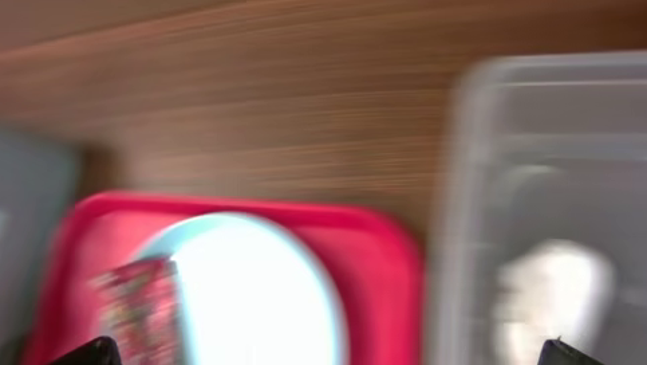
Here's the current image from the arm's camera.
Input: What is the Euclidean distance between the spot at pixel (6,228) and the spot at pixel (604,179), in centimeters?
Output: Close to 42.6 cm.
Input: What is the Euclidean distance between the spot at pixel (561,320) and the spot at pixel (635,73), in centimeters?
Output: Close to 12.3 cm.
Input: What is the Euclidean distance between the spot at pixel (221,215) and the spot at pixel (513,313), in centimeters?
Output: Close to 19.5 cm.
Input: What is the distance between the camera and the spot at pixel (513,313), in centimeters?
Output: 22.9 cm.
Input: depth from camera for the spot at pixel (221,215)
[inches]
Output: Around 12.0 in.
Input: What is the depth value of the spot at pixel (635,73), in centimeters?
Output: That's 17.3 cm.
